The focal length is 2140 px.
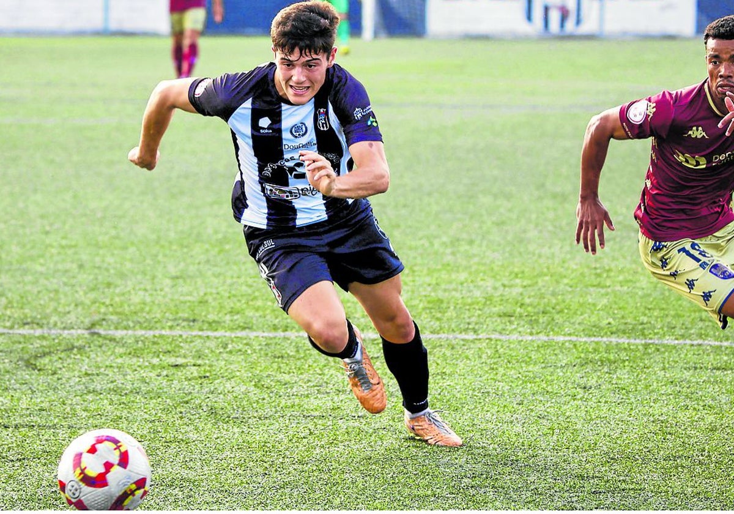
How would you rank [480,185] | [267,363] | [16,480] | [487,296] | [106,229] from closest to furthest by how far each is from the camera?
[16,480] < [267,363] < [487,296] < [106,229] < [480,185]

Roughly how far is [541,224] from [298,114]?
29.6 feet

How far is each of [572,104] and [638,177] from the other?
34.5 ft

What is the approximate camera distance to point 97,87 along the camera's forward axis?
35744 millimetres

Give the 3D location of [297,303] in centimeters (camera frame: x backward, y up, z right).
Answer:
(-824, -18, -27)

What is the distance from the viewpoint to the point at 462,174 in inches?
853

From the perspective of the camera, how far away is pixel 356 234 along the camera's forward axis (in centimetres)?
867

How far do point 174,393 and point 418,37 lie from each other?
48474mm

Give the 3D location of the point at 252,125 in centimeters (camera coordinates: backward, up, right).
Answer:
(-839, 51, -45)

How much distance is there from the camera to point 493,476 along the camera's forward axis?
7.92m

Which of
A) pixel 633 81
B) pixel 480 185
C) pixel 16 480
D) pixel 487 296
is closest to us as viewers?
pixel 16 480

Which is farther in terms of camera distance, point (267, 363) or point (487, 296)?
point (487, 296)

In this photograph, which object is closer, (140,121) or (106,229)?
(106,229)

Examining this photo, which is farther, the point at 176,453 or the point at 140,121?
the point at 140,121

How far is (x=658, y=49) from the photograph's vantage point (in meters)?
48.4

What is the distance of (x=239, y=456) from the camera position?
8.31 metres

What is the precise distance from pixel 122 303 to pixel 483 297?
2203 millimetres

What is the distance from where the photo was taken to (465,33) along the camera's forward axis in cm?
5701

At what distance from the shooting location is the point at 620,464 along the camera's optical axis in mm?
8127

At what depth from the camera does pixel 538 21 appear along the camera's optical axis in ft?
181

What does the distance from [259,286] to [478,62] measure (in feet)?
101

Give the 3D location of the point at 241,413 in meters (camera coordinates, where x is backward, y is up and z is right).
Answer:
(-9.30, -0.68, -0.55)

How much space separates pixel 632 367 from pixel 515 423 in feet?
5.45
